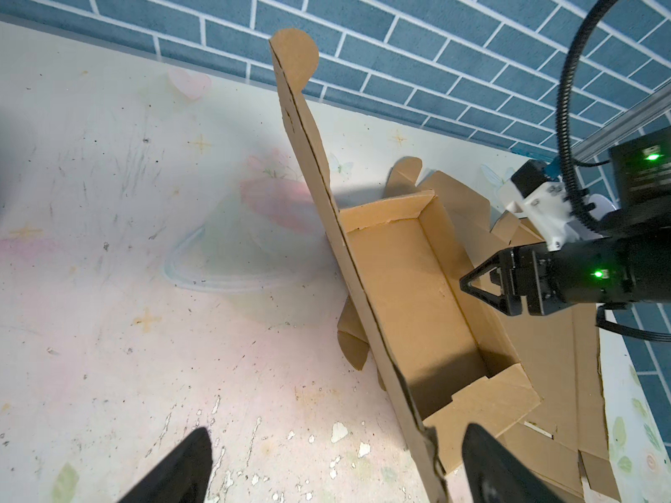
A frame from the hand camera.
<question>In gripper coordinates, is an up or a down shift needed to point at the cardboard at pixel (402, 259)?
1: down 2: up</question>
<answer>1</answer>
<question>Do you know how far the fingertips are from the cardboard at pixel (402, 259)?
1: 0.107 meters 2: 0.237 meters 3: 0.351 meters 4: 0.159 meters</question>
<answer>3</answer>
